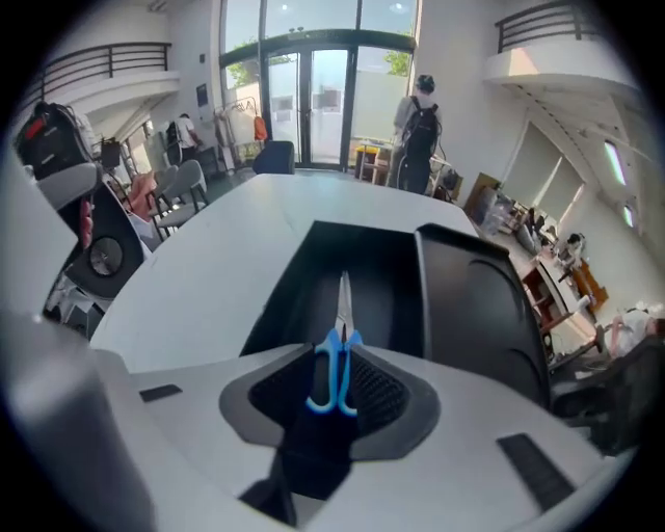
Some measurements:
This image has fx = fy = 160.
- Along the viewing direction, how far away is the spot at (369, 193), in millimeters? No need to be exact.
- The spot at (369, 193) sits about 411 mm away.
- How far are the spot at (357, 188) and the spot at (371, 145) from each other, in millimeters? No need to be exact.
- Best guess: 1768 mm.
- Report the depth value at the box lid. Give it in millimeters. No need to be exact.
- I'd say 113 mm.
